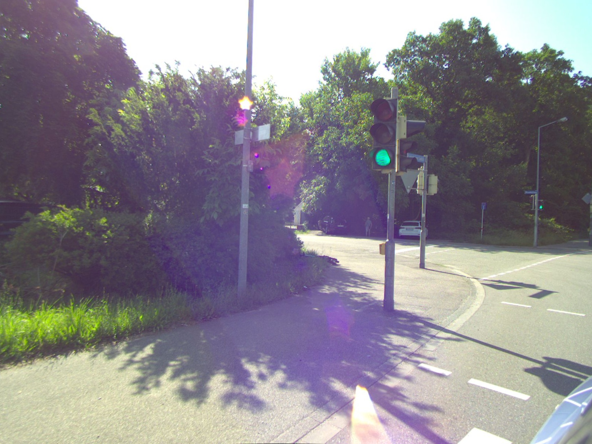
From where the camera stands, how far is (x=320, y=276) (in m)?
9.24

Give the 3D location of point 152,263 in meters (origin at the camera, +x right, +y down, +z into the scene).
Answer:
(-2.57, 0.72, 6.48)

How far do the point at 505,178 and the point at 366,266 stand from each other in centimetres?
2925

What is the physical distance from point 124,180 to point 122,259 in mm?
2987

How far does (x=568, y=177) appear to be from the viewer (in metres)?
39.3

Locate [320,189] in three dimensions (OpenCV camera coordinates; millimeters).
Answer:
(2021, -2604, 30637)

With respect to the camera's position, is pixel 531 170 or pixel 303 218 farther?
pixel 531 170

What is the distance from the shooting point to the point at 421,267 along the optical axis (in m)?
11.8

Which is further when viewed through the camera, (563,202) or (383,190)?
(563,202)

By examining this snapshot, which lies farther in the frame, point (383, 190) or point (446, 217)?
point (446, 217)

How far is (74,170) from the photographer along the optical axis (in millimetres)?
13424

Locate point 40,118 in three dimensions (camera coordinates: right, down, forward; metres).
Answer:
(-7.87, -3.07, 10.95)

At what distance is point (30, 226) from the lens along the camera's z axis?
5824 mm

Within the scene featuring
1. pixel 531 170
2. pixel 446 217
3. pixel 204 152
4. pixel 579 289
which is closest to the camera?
pixel 204 152

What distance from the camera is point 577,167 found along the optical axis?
41.0 metres

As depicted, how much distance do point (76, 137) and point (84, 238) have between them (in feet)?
21.3

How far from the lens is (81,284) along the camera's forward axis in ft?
21.9

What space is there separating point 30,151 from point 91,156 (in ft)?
7.81

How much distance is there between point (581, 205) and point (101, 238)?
41119 millimetres

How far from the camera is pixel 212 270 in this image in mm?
6951

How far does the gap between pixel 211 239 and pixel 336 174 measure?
23756mm

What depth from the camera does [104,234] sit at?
6.00 m

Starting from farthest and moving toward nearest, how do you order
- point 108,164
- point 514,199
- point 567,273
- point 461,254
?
point 514,199 > point 461,254 > point 567,273 > point 108,164
